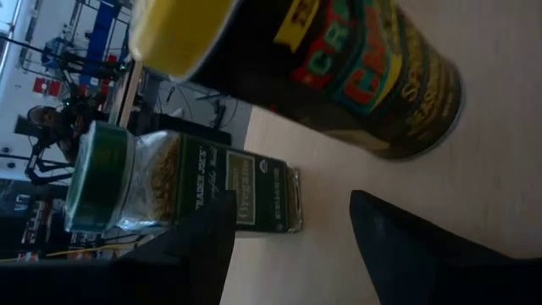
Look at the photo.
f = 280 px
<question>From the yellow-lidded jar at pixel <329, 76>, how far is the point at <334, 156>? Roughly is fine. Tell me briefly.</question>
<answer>That's roughly 84 millimetres.</answer>
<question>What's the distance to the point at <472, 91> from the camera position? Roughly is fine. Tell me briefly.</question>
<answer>Its depth is about 98 millimetres.</answer>
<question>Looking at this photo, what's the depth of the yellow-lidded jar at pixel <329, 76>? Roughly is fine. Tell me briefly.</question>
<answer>Depth: 64 millimetres.</answer>
